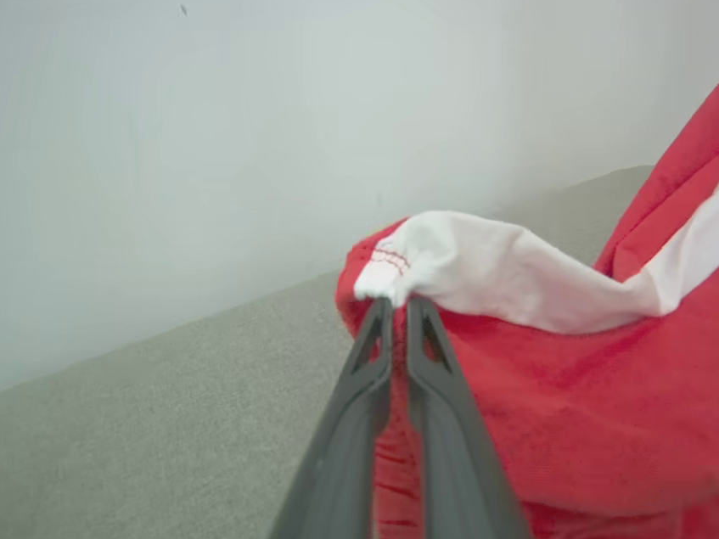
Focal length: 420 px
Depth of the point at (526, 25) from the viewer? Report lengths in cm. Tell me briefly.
Roughly 57.1cm.
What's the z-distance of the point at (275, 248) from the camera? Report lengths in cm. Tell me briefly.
53.7cm, roughly.
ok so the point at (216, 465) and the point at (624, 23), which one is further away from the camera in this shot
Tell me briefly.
That's the point at (624, 23).
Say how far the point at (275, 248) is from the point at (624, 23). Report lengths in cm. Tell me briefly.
Approximately 68.2cm.
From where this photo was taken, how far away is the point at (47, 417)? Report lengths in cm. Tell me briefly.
Estimated at 29.2cm.
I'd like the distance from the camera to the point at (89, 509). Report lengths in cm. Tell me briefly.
The point at (89, 509) sits about 22.0cm away.
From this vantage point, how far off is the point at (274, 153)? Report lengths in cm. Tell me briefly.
49.0cm from the camera.
